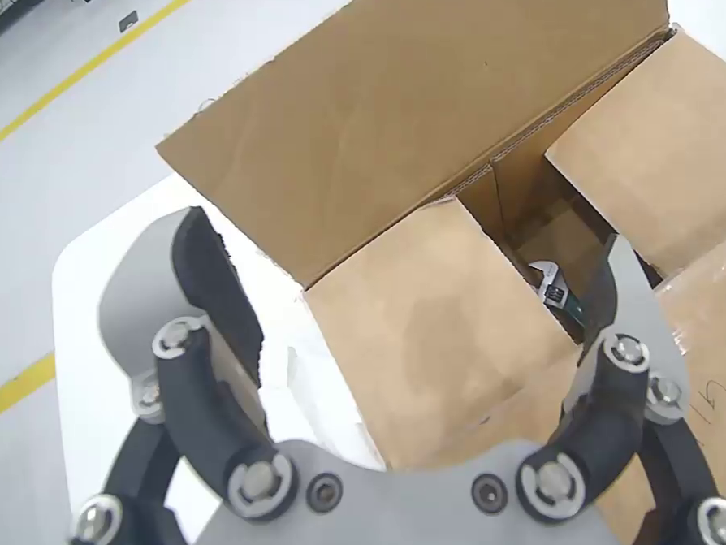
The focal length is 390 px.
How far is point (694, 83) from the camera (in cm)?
23.2
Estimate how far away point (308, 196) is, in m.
0.237
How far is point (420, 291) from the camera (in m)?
0.233
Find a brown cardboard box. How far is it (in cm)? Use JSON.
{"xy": [445, 80], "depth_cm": 22.3}
